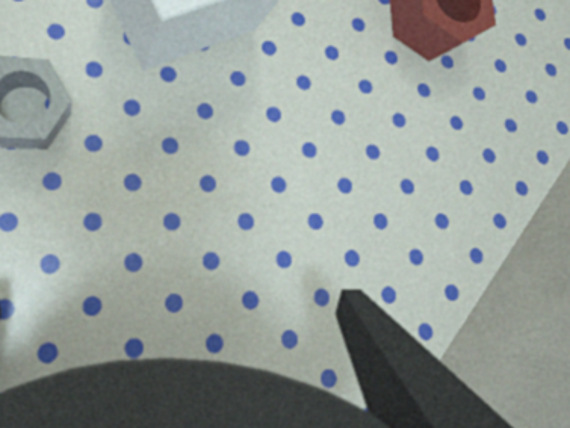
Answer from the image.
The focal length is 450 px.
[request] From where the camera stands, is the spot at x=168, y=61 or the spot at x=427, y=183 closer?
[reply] spot at x=168, y=61
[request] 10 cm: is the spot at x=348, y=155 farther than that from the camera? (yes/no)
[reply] Yes
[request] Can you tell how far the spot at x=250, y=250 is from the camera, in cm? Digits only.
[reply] 15.9
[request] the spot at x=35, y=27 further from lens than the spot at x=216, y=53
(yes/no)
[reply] No
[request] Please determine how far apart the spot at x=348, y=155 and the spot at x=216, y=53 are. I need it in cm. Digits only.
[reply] 6.2
